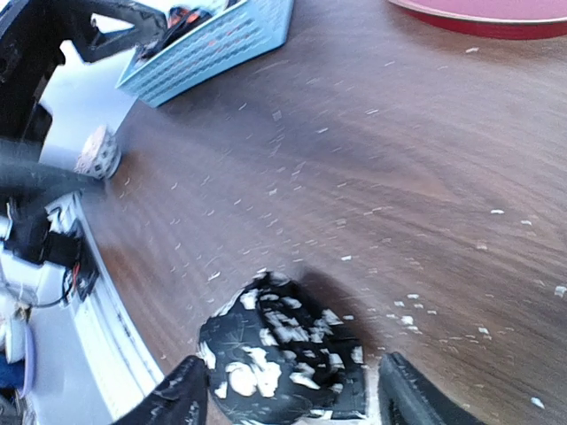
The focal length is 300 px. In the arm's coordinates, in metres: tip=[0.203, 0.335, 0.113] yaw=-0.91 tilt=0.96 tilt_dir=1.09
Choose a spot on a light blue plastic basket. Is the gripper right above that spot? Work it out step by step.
Light blue plastic basket: pixel (251, 28)
Spot straight below the gripper: (375, 353)
Offset right in the image ≈ -0.079 m
Offset up in the image ≈ 0.337 m
Image right, in the arm's axes = (cos(yaw), sin(yaw)) = (cos(-0.91), sin(-0.91)) = (0.614, -0.790)
Image up, in the arm's axes = (-sin(yaw), cos(yaw)) = (0.790, 0.614)
Move = offset right * image right + offset up * image up = -0.079 * (0.614, -0.790) + 0.337 * (0.790, 0.614) = (0.218, 0.269) m
New position = tip + move = (0.203, 0.335) + (0.218, 0.269) = (0.421, 0.604) m
Distance to move = sqrt(0.218^2 + 0.269^2) = 0.346 m
Lined up (within 0.02 m)? 0.346 >= 0.02, so no
